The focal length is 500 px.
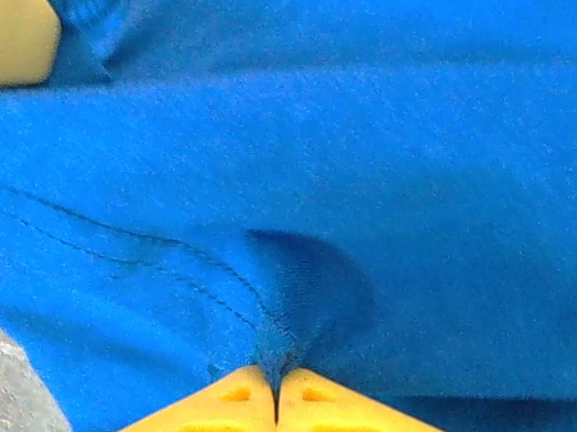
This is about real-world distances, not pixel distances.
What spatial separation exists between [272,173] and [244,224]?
14mm

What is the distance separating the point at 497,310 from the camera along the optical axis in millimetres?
110

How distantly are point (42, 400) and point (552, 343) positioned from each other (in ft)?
0.561

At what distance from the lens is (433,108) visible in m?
0.114

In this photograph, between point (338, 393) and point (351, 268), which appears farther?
point (351, 268)

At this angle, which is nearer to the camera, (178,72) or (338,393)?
(338,393)

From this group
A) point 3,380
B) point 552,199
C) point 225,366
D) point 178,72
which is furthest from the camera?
point 3,380

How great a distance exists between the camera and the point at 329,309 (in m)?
0.114

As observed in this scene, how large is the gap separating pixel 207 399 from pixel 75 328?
9.5cm

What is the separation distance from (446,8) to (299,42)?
1.53 inches

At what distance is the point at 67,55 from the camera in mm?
121

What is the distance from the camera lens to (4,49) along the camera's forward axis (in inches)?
3.77

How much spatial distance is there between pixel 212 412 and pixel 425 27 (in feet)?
0.337

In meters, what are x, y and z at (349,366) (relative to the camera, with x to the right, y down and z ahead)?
(0.014, 0.034, 0.113)

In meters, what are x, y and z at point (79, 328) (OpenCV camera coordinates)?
(-0.066, 0.035, 0.155)

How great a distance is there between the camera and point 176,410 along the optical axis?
0.074m

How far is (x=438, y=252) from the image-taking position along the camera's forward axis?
0.112 metres

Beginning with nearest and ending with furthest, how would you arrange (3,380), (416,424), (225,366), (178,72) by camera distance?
1. (416,424)
2. (225,366)
3. (178,72)
4. (3,380)

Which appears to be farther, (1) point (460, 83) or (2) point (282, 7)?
(2) point (282, 7)

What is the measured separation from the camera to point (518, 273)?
0.108 metres

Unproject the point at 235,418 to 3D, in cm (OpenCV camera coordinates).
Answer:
(-0.8, 2.9, 7.2)

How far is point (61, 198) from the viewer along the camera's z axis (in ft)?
0.376

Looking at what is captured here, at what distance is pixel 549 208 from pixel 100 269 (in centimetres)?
11.2
